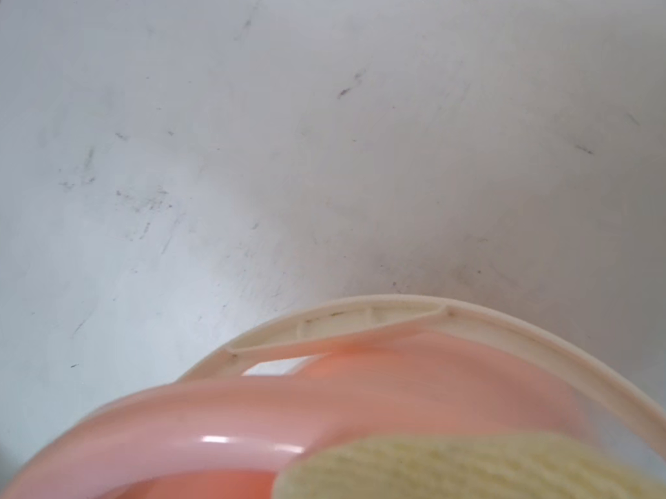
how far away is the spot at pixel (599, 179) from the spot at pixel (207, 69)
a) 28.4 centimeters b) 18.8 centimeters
a)
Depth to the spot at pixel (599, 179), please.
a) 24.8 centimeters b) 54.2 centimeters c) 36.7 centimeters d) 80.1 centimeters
a)
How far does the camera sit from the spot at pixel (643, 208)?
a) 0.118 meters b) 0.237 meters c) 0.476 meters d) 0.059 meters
b)
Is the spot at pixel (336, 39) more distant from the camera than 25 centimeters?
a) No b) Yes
b)
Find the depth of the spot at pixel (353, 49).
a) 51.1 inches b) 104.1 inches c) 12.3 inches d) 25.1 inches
c)
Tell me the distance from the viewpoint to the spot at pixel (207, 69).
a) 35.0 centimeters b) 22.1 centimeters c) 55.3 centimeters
a)
